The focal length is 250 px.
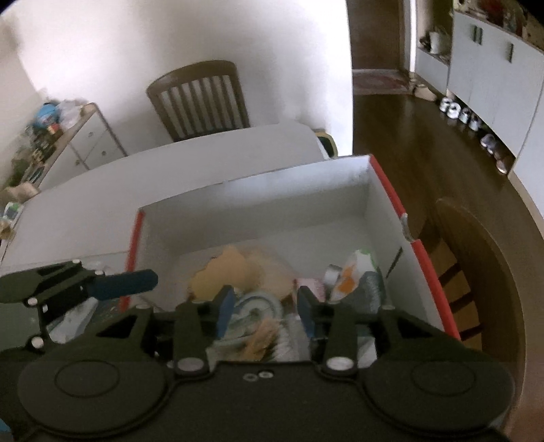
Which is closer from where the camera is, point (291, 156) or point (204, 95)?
point (291, 156)

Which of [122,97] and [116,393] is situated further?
[122,97]

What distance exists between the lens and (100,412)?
34 millimetres

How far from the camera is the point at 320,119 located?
1129 millimetres

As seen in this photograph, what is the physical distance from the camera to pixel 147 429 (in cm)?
3.4

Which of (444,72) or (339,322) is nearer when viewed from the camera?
(339,322)

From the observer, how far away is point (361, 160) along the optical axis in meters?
0.245

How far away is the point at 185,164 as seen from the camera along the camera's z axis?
18.23 inches

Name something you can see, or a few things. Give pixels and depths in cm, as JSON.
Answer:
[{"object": "brown wooden chair", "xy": [476, 272], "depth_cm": 23.7}, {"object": "white counter", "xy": [191, 163], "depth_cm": 46.1}, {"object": "large white cardboard box", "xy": [272, 210], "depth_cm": 29.7}, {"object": "grey tape roll", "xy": [331, 273], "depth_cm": 24.3}]

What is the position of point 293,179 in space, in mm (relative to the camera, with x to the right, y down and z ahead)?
(28, -58, 262)

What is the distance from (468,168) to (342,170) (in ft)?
5.152

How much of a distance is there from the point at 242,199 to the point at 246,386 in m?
0.241

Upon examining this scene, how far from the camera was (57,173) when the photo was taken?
2.419 feet

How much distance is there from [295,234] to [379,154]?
4.488 feet

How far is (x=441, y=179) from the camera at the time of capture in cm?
120.3

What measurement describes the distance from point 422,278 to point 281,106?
43.40 inches

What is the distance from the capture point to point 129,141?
1162 millimetres

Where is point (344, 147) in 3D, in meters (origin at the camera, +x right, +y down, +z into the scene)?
(0.423, -0.468, 1.268)
